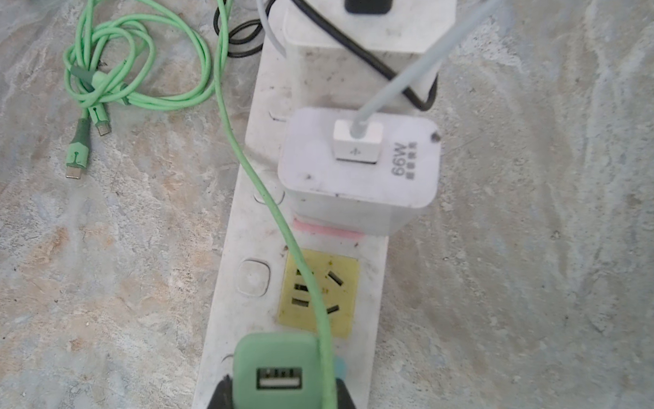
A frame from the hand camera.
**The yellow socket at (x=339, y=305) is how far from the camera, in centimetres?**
14.5 cm

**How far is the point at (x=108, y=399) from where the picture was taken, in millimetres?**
161 mm

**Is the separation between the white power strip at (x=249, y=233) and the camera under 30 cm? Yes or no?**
Yes

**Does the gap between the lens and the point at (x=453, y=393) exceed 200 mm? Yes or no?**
No

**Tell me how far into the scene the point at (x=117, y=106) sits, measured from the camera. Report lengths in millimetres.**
198 mm

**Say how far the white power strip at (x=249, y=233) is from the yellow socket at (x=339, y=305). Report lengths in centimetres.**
5.4 cm

